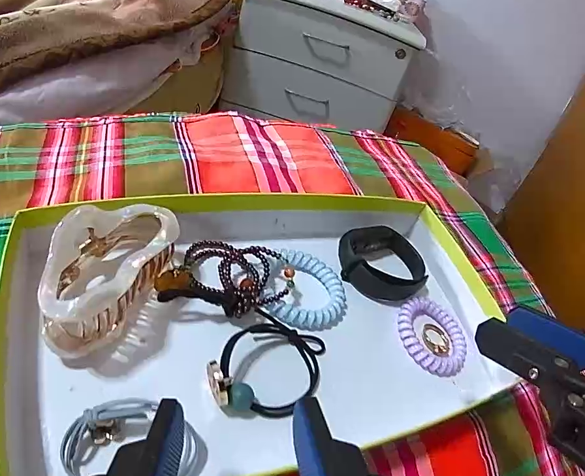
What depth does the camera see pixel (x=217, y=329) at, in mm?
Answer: Maybe 200 millimeters.
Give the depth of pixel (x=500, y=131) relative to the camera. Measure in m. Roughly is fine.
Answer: It's 1.25 meters away.
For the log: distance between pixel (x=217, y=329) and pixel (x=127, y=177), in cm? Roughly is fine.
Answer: It's about 13 centimeters.
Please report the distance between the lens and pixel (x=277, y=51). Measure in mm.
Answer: Around 837 millimeters.
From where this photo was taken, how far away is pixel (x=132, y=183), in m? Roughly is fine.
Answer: I'd say 0.25 meters.
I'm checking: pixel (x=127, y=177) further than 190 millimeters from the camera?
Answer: Yep
